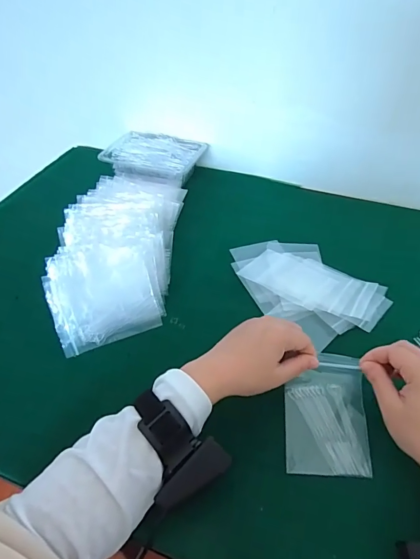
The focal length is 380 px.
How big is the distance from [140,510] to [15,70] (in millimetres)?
1013

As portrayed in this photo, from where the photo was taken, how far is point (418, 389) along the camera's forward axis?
0.34 meters

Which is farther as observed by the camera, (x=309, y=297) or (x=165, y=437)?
(x=309, y=297)

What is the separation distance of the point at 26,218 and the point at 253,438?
0.59 metres

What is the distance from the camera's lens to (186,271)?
56.4 centimetres

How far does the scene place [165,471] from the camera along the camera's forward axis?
1.090ft

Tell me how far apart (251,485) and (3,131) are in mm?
1023

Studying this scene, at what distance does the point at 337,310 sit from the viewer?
1.588 ft

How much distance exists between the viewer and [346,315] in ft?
1.58

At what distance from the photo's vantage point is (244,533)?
442 mm

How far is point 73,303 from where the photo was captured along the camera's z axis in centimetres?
45.3

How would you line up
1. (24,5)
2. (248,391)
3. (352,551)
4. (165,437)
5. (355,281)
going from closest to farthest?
(165,437) < (248,391) < (352,551) < (355,281) < (24,5)

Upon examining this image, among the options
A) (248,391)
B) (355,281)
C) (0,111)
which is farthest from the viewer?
(0,111)

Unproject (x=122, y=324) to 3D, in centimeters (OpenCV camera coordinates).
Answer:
(-10.9, 5.6, 47.4)

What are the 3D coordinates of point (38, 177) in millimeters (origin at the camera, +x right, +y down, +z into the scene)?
(-343, -203, 759)

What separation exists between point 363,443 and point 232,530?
194 mm

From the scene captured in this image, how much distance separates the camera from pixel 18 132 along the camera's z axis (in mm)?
1024

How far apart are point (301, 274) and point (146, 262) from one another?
0.719ft

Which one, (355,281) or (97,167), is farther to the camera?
(97,167)

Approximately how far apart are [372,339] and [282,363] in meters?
0.16

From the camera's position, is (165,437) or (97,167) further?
(97,167)

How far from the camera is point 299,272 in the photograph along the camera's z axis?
0.54 m

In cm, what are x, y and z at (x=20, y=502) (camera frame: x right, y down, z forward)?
(-14.8, 17.4, 29.7)
